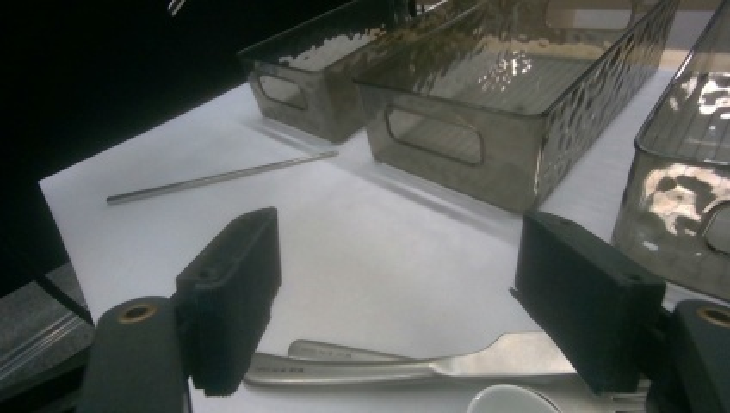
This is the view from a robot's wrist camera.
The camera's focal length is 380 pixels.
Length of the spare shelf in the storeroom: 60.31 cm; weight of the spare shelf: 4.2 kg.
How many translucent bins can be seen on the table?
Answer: There are three translucent bins.
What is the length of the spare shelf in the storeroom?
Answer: The spare shelf is 60.31 cm long.
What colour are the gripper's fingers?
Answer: Black
How far does the camera sit from the surface at (562, 277)?
Answer: Approximately 8.1 cm
What's the depth of the spot at pixel (414, 365) in this frame?
Answer: Approximately 18.5 cm
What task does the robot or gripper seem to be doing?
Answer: Sorting cutlery into bins
